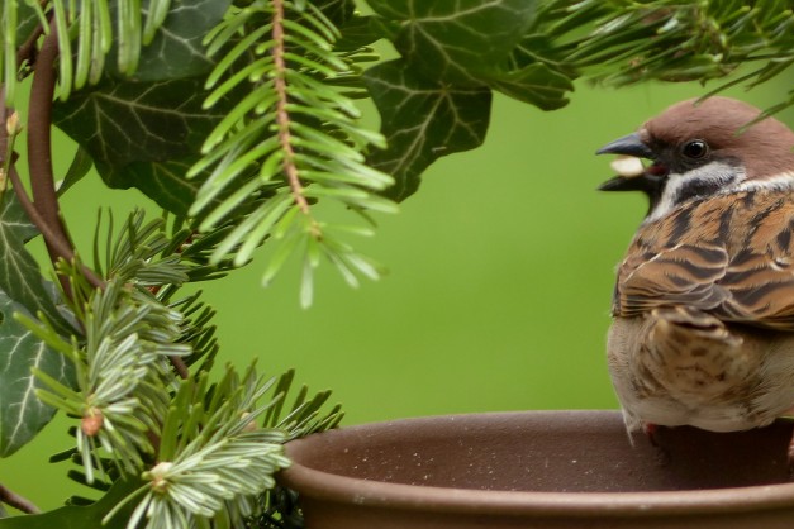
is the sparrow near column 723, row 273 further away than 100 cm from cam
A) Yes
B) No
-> B
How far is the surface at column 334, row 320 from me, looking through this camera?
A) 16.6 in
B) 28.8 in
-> B
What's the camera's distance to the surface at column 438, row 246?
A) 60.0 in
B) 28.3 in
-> B
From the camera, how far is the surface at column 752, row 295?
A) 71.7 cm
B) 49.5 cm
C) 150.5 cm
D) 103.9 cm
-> B
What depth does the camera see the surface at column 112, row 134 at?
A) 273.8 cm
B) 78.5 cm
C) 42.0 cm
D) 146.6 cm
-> C
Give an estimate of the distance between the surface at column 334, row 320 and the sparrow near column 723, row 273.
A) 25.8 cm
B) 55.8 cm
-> A
